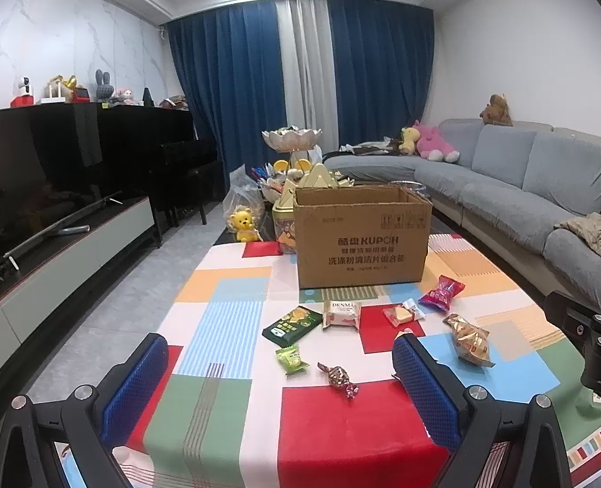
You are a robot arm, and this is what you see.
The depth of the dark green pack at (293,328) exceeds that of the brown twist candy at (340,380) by 9.2cm.
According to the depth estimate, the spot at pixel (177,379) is 28.8cm from the camera.
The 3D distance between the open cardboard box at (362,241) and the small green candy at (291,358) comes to 22.1cm.
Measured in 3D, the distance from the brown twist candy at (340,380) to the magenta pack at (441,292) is 23.0cm.
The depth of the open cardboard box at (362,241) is 43.4cm.
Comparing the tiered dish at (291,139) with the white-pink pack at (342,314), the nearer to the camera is the white-pink pack.
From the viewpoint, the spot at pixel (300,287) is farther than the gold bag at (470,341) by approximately 20.0cm.
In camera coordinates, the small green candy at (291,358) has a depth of 30.8cm.
